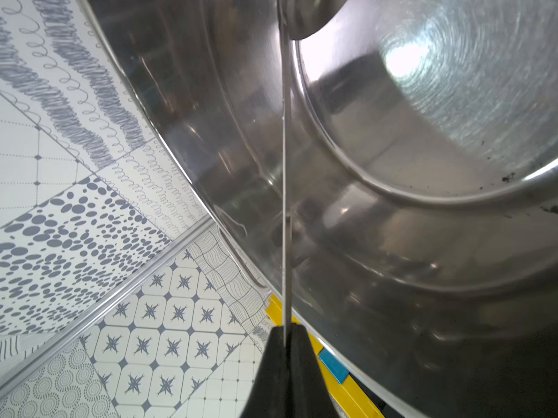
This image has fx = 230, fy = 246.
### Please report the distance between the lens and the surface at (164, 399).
61.9 centimetres

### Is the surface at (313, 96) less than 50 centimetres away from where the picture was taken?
yes

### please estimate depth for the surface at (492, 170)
17.3 centimetres

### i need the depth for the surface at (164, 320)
68.6 centimetres

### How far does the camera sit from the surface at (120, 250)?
58.4 centimetres

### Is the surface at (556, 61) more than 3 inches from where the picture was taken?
yes

